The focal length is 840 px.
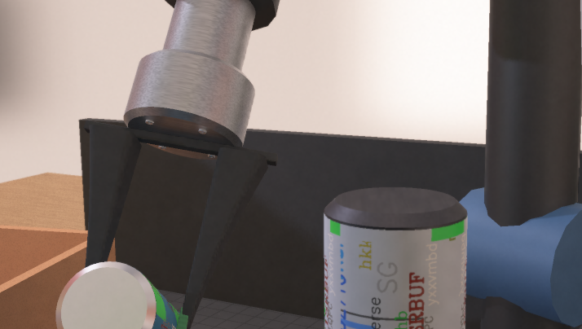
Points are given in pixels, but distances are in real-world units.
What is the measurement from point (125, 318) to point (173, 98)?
0.462 feet

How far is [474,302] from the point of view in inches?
37.37

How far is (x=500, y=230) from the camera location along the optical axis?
73.6 centimetres

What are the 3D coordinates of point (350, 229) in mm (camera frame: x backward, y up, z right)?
(-295, -23, 21)

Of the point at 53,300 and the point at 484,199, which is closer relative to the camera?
the point at 53,300

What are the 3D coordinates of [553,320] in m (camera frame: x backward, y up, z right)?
(-0.729, -0.136, 0.229)

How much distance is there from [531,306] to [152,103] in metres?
0.394

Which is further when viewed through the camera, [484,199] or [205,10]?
[484,199]

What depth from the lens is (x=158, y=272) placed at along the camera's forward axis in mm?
1174

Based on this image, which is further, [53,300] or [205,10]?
[53,300]

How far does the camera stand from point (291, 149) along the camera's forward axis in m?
1.036

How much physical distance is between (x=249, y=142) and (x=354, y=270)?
0.775m

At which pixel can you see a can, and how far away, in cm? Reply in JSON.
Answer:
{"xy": [117, 316], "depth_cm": 44.0}

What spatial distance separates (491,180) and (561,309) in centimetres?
12.5

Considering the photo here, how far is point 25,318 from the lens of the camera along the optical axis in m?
0.662

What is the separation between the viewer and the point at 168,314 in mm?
480

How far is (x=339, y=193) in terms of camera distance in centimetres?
101.3

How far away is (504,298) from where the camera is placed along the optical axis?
2.443 ft
